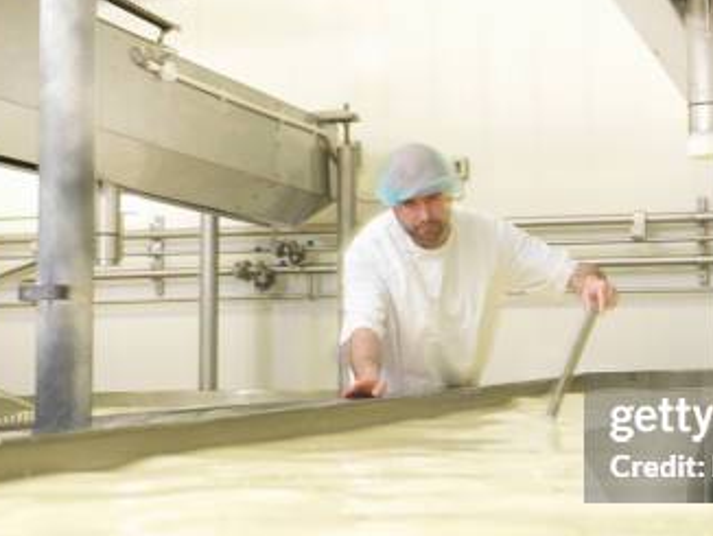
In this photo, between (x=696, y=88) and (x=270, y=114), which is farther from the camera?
(x=270, y=114)

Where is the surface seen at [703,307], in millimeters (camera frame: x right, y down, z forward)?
(1228, 140, 4037)

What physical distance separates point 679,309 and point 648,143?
0.61m

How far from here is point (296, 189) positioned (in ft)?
13.0

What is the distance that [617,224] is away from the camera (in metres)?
4.12

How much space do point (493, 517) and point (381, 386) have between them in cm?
122

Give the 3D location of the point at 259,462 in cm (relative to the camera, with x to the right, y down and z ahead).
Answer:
(-12, 25, 152)

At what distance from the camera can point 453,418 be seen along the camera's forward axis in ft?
6.87

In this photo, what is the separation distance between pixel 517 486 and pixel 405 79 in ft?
10.7

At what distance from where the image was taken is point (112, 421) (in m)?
1.60

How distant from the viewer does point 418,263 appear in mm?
2844

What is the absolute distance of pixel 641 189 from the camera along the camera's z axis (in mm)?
4111

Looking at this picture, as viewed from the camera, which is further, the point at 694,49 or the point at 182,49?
the point at 182,49

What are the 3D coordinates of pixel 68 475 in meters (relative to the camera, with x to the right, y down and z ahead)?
(-0.33, 0.24, 1.37)

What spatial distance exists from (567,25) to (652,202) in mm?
722

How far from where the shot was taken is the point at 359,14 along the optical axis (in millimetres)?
4457

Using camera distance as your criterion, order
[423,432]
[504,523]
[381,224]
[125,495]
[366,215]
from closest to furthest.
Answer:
[504,523] → [125,495] → [423,432] → [381,224] → [366,215]

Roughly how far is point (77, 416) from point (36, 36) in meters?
1.02

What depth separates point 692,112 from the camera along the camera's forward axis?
2.05m

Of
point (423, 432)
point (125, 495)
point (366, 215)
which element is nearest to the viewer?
point (125, 495)

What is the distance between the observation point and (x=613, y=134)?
4.15 meters

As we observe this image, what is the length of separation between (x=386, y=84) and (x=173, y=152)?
148 cm

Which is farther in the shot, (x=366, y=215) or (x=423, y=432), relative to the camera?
(x=366, y=215)
